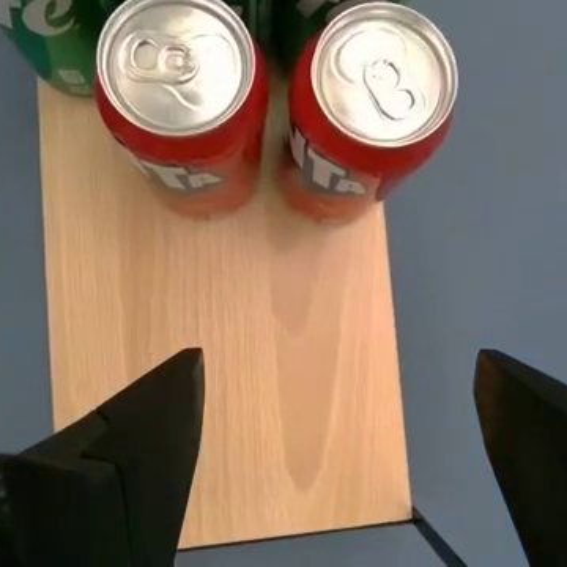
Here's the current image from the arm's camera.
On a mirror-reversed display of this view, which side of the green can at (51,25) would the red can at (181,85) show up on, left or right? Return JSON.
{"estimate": "left"}
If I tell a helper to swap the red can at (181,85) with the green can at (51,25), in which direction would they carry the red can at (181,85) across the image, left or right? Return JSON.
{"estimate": "left"}
